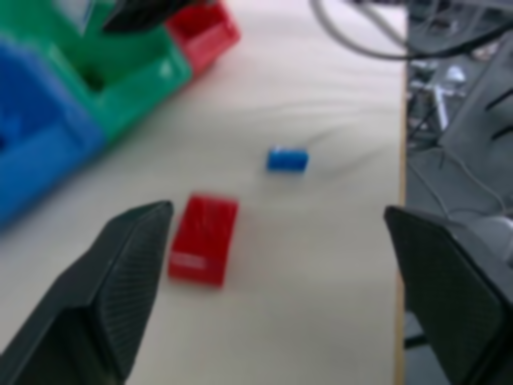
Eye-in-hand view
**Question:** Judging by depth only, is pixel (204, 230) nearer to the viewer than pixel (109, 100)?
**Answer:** Yes

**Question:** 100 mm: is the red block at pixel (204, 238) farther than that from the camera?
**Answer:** Yes

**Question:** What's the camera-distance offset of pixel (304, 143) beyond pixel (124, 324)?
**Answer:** 213 mm

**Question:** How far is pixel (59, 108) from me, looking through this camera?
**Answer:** 201 mm

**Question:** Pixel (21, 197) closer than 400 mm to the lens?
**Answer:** Yes

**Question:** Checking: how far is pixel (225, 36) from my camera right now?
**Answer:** 354 mm

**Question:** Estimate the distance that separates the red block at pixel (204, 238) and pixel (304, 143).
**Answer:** 140 mm

